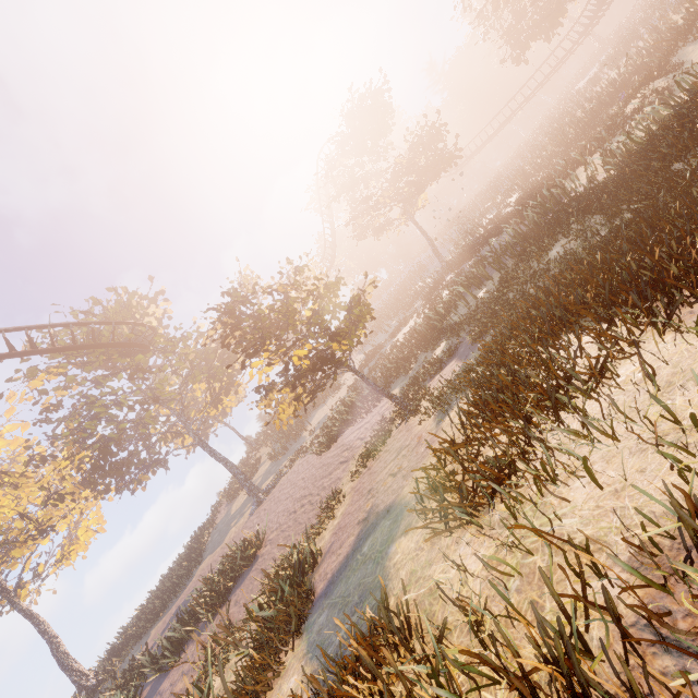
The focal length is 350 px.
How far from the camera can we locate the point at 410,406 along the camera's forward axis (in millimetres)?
11633

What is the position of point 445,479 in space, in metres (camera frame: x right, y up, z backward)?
(1.31, -1.77, -4.75)

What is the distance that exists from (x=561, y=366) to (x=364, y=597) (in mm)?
3870

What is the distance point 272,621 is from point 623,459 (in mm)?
7895

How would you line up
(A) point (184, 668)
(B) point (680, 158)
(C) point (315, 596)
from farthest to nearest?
(A) point (184, 668), (B) point (680, 158), (C) point (315, 596)

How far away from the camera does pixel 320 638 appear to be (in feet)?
16.8

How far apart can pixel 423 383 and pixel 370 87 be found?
27.5m

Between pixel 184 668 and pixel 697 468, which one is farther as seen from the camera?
pixel 184 668

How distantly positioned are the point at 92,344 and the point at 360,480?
1822 centimetres

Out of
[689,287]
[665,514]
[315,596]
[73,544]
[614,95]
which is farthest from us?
[73,544]

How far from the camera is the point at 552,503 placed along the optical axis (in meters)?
2.81

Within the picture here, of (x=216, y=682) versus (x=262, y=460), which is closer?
(x=216, y=682)

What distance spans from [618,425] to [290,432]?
30644 millimetres

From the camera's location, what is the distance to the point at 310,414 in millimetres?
34500

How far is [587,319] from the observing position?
5.02 metres

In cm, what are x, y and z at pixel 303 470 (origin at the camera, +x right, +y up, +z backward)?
(-258, -693, -1988)

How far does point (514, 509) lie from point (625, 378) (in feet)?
5.35

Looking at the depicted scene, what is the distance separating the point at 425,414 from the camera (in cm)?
938

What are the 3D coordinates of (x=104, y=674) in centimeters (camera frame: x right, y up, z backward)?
(-1552, -2064, -2212)

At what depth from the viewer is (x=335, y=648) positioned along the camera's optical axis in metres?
4.40

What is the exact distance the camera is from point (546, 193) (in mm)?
14922

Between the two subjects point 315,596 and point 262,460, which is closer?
point 315,596

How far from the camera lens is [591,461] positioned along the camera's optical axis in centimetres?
280
